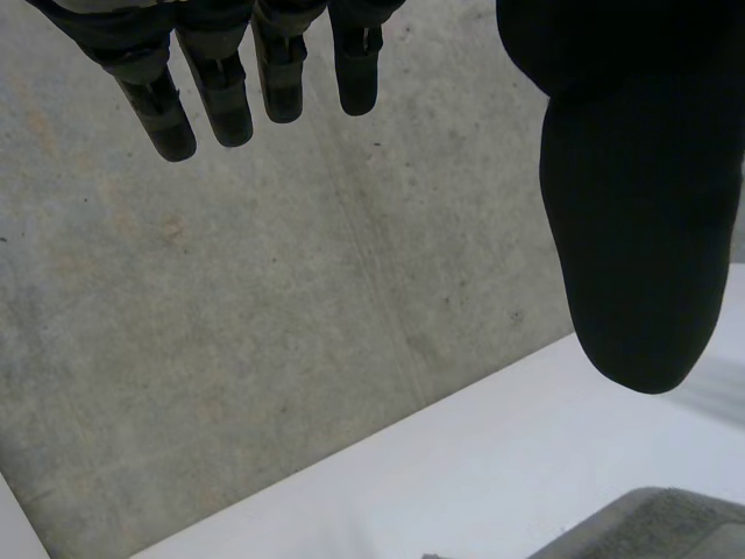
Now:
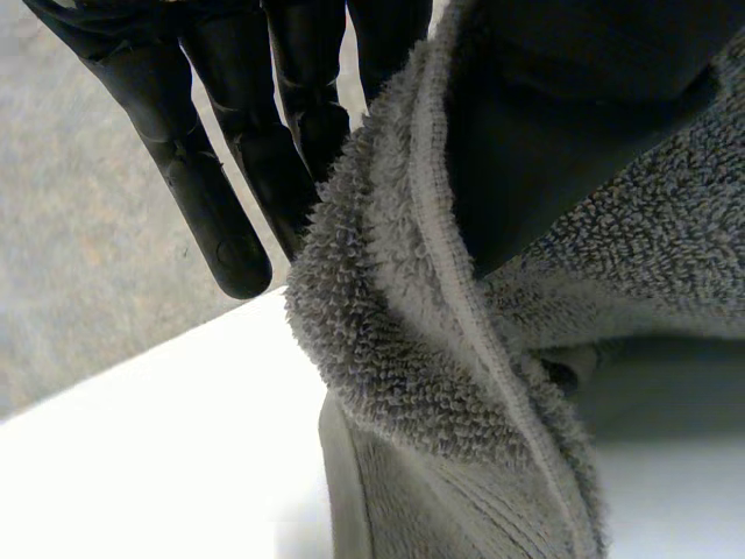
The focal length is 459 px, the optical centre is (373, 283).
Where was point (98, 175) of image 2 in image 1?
[215, 343]
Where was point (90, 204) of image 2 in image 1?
[206, 368]
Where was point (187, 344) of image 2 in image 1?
[289, 505]
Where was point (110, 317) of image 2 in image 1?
[214, 468]
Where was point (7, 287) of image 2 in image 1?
[131, 443]
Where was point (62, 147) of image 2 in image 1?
[188, 321]
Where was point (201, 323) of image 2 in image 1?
[293, 471]
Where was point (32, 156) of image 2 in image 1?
[163, 330]
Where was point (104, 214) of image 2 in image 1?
[217, 377]
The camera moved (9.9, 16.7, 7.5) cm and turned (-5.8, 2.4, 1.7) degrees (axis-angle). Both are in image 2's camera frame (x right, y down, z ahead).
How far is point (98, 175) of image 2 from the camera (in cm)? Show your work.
In image 1: (215, 343)
Lens distortion: small
Corrected for the turn = (215, 343) rotated by (5.8, -2.4, -1.7) degrees = (196, 302)
Parallax in y = 302 − 175 = 127 px
Pixels from centre = 302 − 283 = 19 px
Depth = (focal length × move down − pixels from centre × move ahead) / parallax = (459 × 16.7 − 19 × 7.5) / 127 = (7665.3 − 142.5) / 127 = 7522.8 / 127 = 59.2 cm
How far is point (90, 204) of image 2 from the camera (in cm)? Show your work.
In image 1: (206, 368)
Lens distortion: small
Corrected for the turn = (206, 368) rotated by (5.8, -2.4, -1.7) degrees = (188, 327)
Parallax in y = 327 − 204 = 123 px
Pixels from centre = 327 − 283 = 44 px
Depth = (focal length × move down − pixels from centre × move ahead) / parallax = (459 × 16.7 − 44 × 7.5) / 123 = (7665.3 − 330) / 123 = 7335.3 / 123 = 59.6 cm
